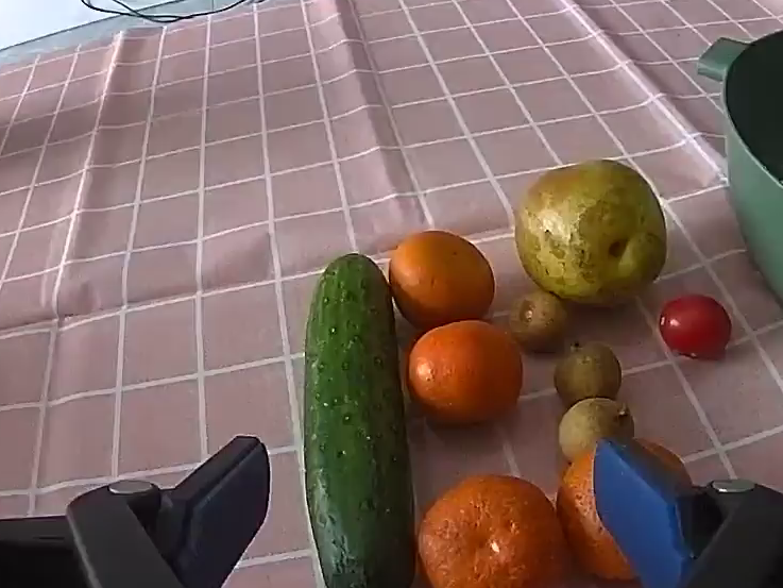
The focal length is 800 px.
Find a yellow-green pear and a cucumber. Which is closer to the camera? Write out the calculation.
Yellow-green pear: at (592, 234), depth: about 29.4 cm
Cucumber: at (358, 436), depth: about 25.3 cm
Comparison: 25.3 < 29.4
Closer to the camera: cucumber
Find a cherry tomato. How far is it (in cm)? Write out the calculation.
Position in the image: (695, 326)
Edges: (695, 294), (695, 358)
Apparent size = 358 - 294 = 64 px
Actual size: about 2.6 cm
Depth = focal length * actual size / apparent size = 800 * 2.6 / 64 = 32.5 cm
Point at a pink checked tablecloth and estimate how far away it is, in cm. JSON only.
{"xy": [172, 191], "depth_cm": 42.4}
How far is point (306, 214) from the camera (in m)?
0.395
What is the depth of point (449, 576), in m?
0.221
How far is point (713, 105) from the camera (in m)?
0.446
